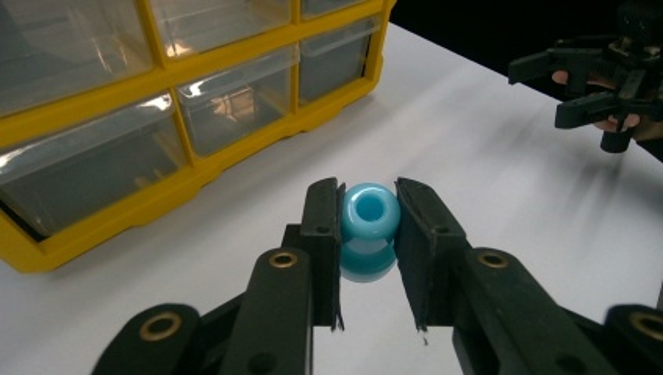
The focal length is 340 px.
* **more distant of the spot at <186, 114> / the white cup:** no white cup in view
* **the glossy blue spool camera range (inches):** 3.7
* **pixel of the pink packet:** not in frame
